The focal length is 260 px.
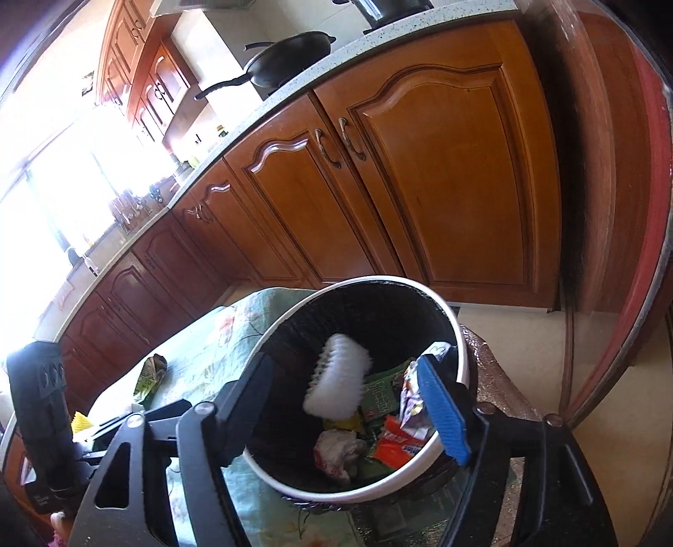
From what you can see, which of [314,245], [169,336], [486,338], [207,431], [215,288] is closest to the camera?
[207,431]

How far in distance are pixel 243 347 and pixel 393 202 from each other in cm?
47.6

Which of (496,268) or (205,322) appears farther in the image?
(496,268)

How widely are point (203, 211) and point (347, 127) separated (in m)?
0.94

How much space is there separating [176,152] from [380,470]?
8.777 feet

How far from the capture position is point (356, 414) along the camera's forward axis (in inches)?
10.42

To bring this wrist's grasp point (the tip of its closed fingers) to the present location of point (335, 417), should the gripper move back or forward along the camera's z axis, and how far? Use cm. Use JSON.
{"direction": "forward", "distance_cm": 10.7}

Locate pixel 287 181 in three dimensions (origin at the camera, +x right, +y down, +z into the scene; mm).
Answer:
(-163, -320, 710)

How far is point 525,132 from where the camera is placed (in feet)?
1.00

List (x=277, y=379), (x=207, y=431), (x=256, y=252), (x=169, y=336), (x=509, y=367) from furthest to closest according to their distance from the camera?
(x=169, y=336) → (x=256, y=252) → (x=509, y=367) → (x=277, y=379) → (x=207, y=431)

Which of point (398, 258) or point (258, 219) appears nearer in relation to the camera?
point (398, 258)

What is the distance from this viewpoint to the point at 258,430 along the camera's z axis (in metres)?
0.20

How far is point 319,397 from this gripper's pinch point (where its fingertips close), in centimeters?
12.5

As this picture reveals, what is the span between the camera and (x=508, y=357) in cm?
57.5

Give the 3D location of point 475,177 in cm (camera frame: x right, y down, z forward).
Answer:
(26.9, -22.5, 43.9)

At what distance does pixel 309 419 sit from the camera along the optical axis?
26.5cm

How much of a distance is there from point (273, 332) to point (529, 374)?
627 mm

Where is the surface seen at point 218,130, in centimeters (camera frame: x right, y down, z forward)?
(-81.2, -104.0, 132.2)

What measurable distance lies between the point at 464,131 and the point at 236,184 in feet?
2.52

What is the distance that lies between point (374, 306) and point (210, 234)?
1296mm

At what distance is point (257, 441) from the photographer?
184 mm

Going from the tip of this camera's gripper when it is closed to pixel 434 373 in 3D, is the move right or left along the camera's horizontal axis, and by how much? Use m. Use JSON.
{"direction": "right", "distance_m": 0.037}

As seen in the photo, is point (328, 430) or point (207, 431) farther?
point (328, 430)

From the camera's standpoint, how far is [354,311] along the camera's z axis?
27.8 cm

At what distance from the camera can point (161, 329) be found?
4.453 ft

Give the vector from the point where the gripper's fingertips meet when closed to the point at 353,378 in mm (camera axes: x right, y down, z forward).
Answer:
(11, 50, 112)

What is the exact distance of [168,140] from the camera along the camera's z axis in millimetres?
1421
